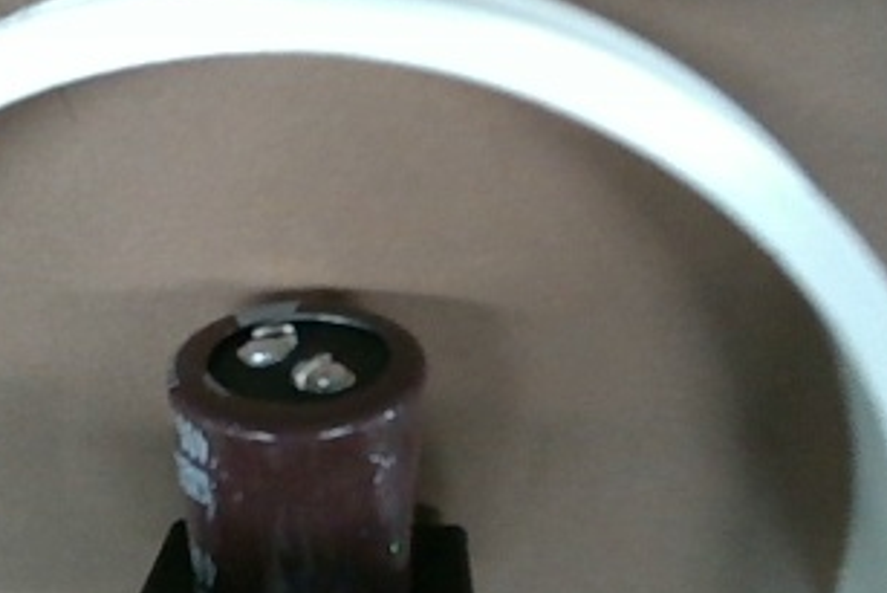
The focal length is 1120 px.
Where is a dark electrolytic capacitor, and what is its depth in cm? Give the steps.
Pixel: (296, 394)
Edges: (195, 569), (408, 569)
Size in pixels = 408 - 195 = 213 px
True size ~ 2.5 cm
Depth = focal length * true size / size in pixels = 1120 * 2.5 / 213 = 13.1 cm
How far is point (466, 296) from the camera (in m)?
0.146
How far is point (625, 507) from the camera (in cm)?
15.7
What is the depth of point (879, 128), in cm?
13.6
